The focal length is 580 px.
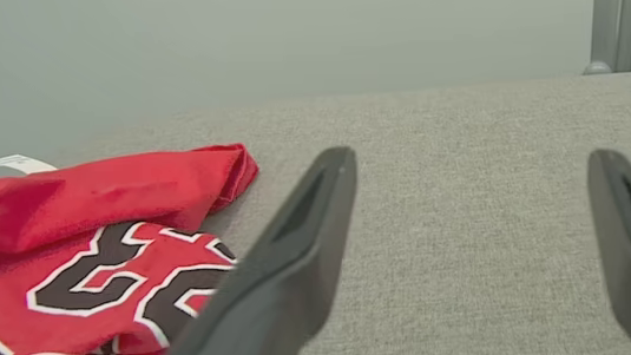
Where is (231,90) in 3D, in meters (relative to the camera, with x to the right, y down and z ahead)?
(-0.106, -0.117, 0.803)

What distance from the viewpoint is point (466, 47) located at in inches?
27.78

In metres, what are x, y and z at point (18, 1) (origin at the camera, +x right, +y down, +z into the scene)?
(-0.355, -0.217, 0.785)

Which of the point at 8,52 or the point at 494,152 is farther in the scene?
the point at 8,52

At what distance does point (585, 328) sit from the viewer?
0.737 feet

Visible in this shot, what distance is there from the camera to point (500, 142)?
0.347 metres

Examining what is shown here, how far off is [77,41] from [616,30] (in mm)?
685

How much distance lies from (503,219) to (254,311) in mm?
234

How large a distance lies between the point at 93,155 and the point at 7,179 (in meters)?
0.169

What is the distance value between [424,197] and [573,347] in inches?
4.72

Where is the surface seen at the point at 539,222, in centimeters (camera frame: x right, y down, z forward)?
(11.3, 2.4, 27.8)

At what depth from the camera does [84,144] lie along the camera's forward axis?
48.4 centimetres

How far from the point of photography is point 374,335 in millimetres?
251

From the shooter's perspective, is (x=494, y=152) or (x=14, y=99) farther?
(x=14, y=99)

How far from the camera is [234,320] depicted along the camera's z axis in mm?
75

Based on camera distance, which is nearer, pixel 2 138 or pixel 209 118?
pixel 209 118

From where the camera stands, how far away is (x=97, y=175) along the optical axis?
32.1 centimetres

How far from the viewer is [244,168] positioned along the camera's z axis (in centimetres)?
35.9

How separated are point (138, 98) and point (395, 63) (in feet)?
1.142

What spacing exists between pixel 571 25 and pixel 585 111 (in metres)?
0.363

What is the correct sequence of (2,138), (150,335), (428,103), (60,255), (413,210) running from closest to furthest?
(150,335) < (60,255) < (413,210) < (428,103) < (2,138)

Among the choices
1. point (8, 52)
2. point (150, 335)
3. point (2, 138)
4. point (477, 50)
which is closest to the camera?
point (150, 335)

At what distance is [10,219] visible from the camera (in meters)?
0.272
